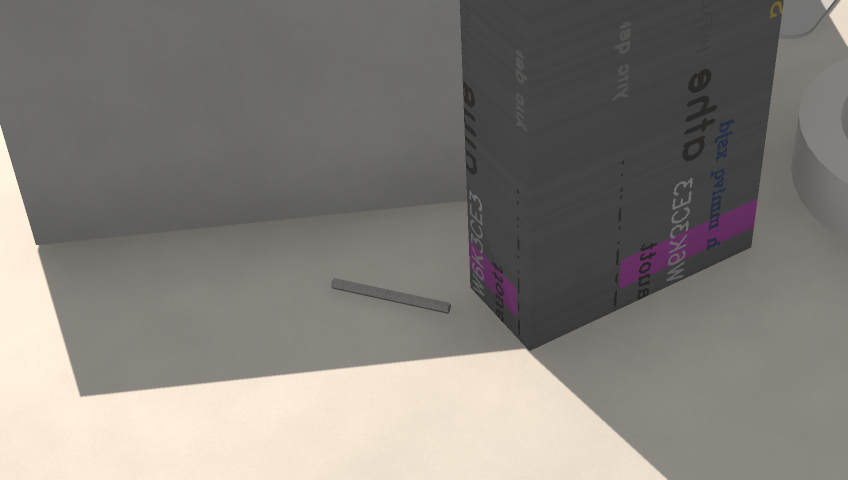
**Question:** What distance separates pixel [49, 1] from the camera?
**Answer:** 46.2 centimeters.

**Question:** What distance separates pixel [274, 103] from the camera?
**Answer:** 49.7 centimeters.

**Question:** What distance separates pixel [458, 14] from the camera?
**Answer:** 48.1 centimeters.

